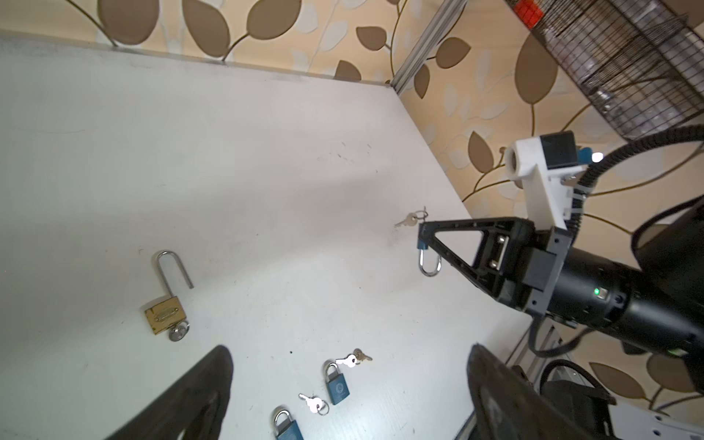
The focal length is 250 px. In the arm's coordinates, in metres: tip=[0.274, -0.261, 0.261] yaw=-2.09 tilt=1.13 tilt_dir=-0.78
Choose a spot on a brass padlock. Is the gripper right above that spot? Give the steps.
Brass padlock: pixel (165, 315)
Going straight down, the gripper lands at: (242, 386)
Error right in the picture ≈ -0.093 m
Error up in the picture ≈ 0.060 m
Picture right, in the arm's axes = (cos(yaw), sin(yaw)) = (cos(-2.09), sin(-2.09)) = (-0.496, -0.868)
Picture up, in the arm's axes = (-sin(yaw), cos(yaw)) = (0.868, -0.496)
Move = error right × picture right + error up × picture up = -0.093 × (-0.496, -0.868) + 0.060 × (0.868, -0.496) = (0.098, 0.051) m
Target = tip + move = (0.274, -0.261) + (0.098, 0.051) = (0.372, -0.210) m
Distance to move = √(0.098² + 0.051²) = 0.110 m
Lined up (within 0.02 m)? 0.110 ≥ 0.02, so no
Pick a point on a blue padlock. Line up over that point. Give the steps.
Blue padlock: pixel (338, 390)
Going straight down, the gripper lands at: (242, 386)
Error right in the picture ≈ 0.114 m
Error up in the picture ≈ -0.004 m
Picture right, in the arm's axes = (cos(yaw), sin(yaw)) = (cos(-2.09), sin(-2.09)) = (-0.496, -0.868)
Picture up, in the arm's axes = (-sin(yaw), cos(yaw)) = (0.868, -0.496)
Move = error right × picture right + error up × picture up = 0.114 × (-0.496, -0.868) + (-0.004) × (0.868, -0.496) = (-0.060, -0.097) m
Target = tip + move = (0.274, -0.261) + (-0.060, -0.097) = (0.214, -0.358) m
Distance to move = √((-0.060)² + (-0.097)²) = 0.114 m
Already lined up (within 0.02 m)? 0.114 ≥ 0.02, so no
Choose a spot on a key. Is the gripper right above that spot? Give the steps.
Key: pixel (350, 361)
Going straight down, the gripper lands at: (242, 386)
Error right in the picture ≈ 0.136 m
Error up in the picture ≈ 0.028 m
Picture right, in the arm's axes = (cos(yaw), sin(yaw)) = (cos(-2.09), sin(-2.09)) = (-0.496, -0.868)
Picture up, in the arm's axes = (-sin(yaw), cos(yaw)) = (0.868, -0.496)
Move = error right × picture right + error up × picture up = 0.136 × (-0.496, -0.868) + 0.028 × (0.868, -0.496) = (-0.043, -0.132) m
Target = tip + move = (0.274, -0.261) + (-0.043, -0.132) = (0.231, -0.393) m
Distance to move = √((-0.043)² + (-0.132)²) = 0.139 m
Lined up (within 0.02 m)? 0.139 ≥ 0.02, so no
